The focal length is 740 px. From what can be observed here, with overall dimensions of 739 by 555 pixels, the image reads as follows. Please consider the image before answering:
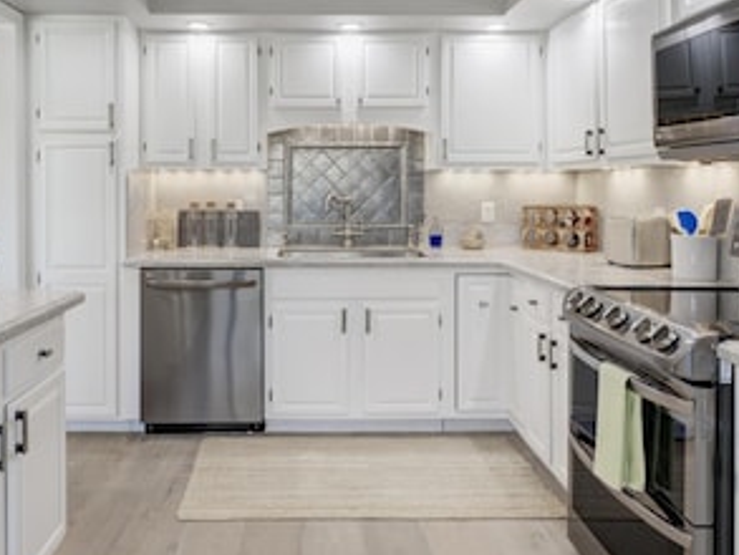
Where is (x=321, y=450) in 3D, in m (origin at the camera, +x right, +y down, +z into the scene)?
(-0.26, 0.86, 3.89)

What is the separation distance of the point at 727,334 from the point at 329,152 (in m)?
2.94

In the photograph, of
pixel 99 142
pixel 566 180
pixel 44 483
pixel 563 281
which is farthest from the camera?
pixel 566 180

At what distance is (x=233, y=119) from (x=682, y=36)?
2.46m

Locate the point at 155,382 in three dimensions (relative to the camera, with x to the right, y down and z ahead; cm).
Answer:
(-117, 55, 403)

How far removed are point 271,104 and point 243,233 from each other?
82 centimetres

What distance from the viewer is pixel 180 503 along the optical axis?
3.24m

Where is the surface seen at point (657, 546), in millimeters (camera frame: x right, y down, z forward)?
(818, 756, 2276)

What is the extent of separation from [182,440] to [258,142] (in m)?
1.69

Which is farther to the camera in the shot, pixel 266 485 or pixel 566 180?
pixel 566 180

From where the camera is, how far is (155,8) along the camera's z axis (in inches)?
150

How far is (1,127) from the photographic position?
12.5 feet

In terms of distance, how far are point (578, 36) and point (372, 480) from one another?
2426 millimetres

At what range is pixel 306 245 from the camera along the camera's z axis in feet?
14.9

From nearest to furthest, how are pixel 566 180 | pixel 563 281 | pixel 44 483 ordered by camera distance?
pixel 44 483 < pixel 563 281 < pixel 566 180

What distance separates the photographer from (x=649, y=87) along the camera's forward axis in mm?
3029

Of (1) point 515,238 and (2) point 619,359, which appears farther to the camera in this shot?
(1) point 515,238

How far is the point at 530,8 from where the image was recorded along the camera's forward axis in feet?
12.3

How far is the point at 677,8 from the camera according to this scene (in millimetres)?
2758

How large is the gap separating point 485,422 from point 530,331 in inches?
30.7

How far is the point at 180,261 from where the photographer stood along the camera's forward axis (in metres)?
3.91

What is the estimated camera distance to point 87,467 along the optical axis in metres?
3.60

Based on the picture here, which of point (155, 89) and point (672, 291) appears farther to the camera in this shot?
point (155, 89)
